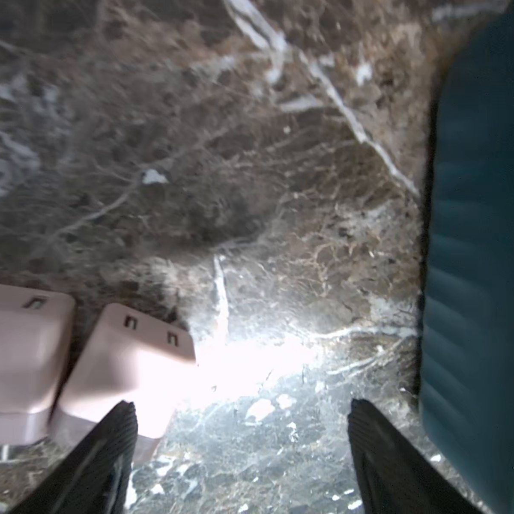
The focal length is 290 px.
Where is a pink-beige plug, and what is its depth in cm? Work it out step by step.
Pixel: (135, 365)
Endpoints: (76, 363), (172, 413)
Size in pixels = √((172 - 76)² + (413 - 363)²) = 108 px
True size ≈ 3.9 cm
Distance from the camera = focal length × true size / size in pixels = 290 × 3.9 / 108 = 10.5 cm
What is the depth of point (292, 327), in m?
0.145
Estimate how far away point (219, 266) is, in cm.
13.0
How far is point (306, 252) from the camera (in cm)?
13.8
